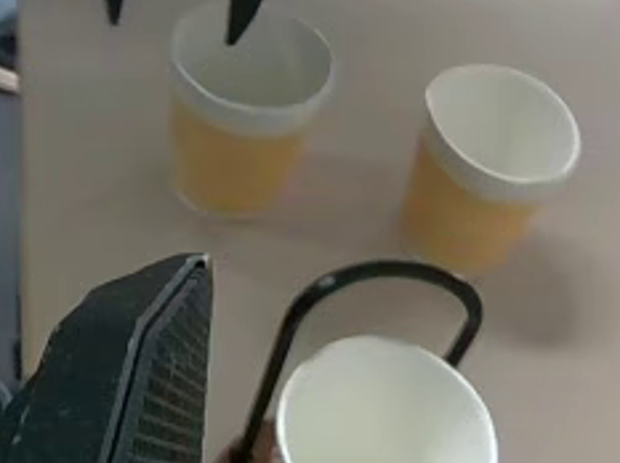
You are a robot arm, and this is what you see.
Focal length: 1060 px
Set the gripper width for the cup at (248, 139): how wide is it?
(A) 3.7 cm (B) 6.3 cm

B

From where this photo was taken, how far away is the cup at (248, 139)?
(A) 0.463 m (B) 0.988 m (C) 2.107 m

A

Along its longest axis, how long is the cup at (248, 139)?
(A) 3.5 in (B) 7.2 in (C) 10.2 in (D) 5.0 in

A

